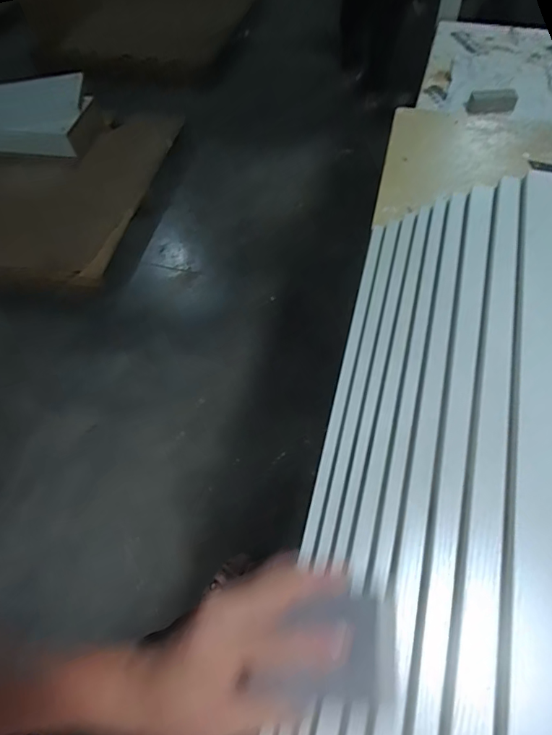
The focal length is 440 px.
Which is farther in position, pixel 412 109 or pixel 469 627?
pixel 412 109

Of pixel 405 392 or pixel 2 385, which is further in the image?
pixel 2 385

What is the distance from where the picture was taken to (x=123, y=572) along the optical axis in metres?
1.269

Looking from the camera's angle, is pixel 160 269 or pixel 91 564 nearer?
pixel 91 564

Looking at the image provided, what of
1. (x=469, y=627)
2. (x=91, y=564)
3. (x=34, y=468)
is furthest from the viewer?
(x=34, y=468)

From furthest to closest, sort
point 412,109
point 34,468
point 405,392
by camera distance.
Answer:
point 34,468 > point 412,109 > point 405,392

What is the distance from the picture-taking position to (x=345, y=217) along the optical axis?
1.694 metres

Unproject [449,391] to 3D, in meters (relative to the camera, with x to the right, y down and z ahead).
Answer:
(0.145, 0.020, 0.372)

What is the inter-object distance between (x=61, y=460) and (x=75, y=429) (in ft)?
0.361

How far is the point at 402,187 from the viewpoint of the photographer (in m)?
0.612

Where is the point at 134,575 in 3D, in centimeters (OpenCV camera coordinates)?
(-40.1, 58.9, 125.7)

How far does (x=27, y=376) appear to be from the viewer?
159.3 cm

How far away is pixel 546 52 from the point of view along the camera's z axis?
78.5 cm

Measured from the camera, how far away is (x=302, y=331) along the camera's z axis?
1553 millimetres

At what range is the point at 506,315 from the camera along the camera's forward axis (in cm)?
38.6

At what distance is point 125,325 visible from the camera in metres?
1.690

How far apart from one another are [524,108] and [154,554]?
1.331 m

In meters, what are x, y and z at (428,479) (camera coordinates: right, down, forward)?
(0.117, 0.086, 0.341)

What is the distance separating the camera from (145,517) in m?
1.338

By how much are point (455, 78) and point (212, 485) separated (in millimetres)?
1134

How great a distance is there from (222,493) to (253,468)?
11.9 centimetres

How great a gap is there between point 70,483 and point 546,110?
5.025 ft

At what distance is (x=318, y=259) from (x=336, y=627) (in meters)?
1.468
